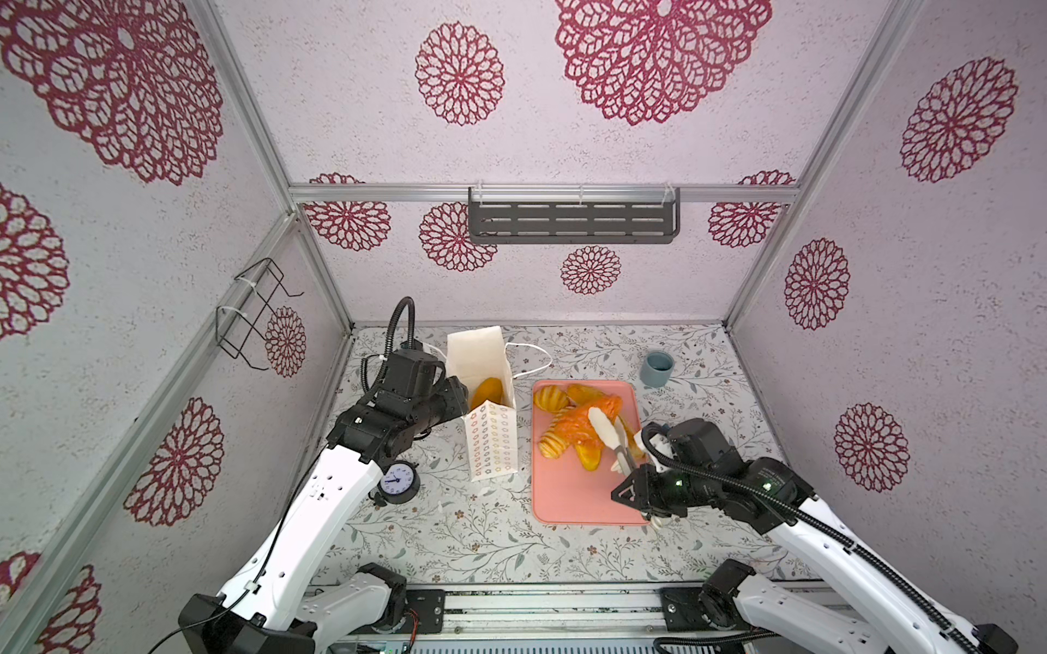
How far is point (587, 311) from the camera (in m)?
1.27
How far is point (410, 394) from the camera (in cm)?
54.6
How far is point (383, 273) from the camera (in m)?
1.14
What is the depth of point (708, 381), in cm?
110.9
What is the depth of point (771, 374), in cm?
110.5
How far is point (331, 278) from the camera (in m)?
1.14
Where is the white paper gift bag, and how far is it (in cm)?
(491, 430), 80.1 cm
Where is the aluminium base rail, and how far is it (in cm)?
(684, 610), 75.1 cm
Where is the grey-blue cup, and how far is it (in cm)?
(656, 369), 104.9 cm
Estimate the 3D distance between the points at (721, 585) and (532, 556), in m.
0.35
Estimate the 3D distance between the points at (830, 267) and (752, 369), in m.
0.38
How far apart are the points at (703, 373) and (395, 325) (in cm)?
88.9
